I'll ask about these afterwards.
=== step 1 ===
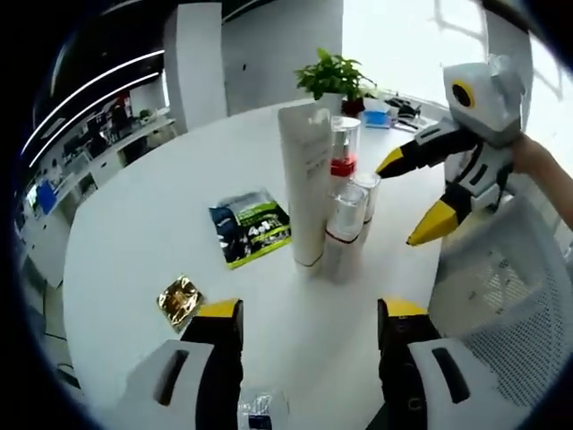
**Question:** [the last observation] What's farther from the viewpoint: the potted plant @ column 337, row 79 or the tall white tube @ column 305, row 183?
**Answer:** The potted plant

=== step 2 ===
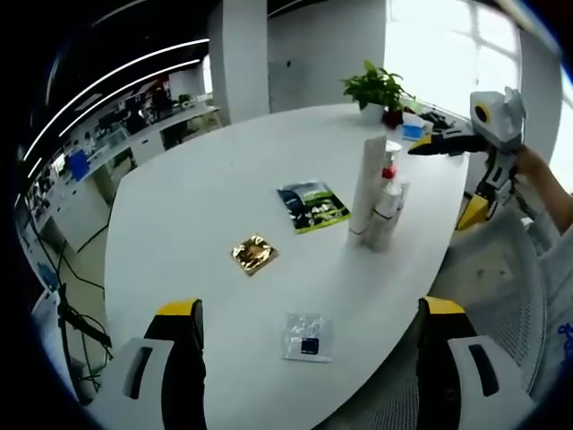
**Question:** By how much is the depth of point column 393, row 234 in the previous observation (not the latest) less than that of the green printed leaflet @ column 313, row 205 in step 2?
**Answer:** 4.7 inches

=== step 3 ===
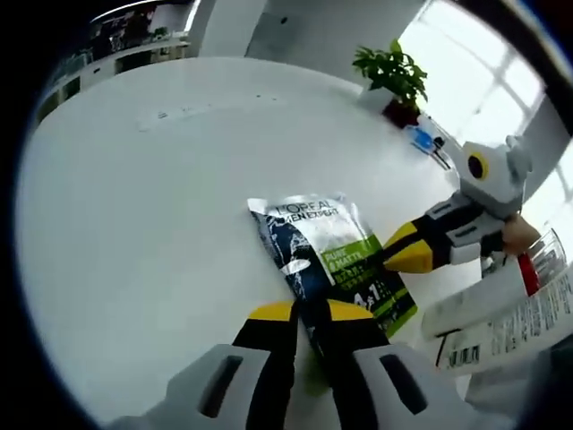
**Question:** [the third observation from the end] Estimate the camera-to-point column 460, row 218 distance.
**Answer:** ~4.5 inches

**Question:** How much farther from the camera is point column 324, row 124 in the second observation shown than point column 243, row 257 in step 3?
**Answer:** 29.7 inches

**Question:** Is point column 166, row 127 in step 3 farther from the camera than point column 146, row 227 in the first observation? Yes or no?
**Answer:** No

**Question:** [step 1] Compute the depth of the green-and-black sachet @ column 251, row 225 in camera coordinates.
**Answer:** ~11.4 inches

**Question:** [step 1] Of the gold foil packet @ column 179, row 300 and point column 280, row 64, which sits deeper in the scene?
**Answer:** Point column 280, row 64

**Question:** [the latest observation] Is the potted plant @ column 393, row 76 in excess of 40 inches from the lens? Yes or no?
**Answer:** No

